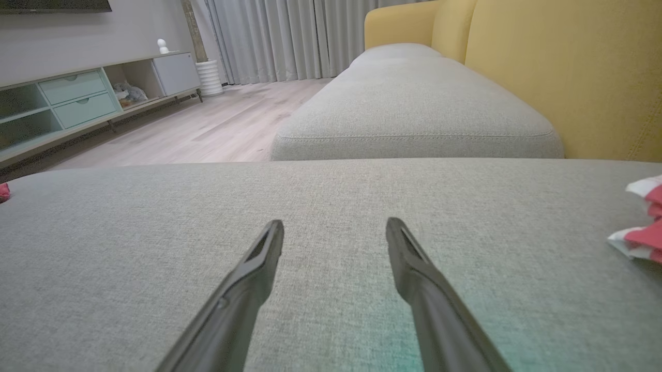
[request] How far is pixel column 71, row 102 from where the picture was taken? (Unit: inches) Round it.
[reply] It's roughly 61 inches from the lens.
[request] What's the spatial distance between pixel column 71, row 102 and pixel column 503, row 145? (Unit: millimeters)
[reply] I'd say 2325 millimeters.
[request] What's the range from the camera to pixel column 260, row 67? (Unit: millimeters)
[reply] 3353 millimeters, roughly.
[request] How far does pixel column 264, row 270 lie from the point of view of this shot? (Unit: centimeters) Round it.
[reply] 8 centimeters.
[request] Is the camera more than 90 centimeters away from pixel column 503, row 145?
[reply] no
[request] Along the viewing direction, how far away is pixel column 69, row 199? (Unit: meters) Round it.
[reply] Close to 0.26 meters.
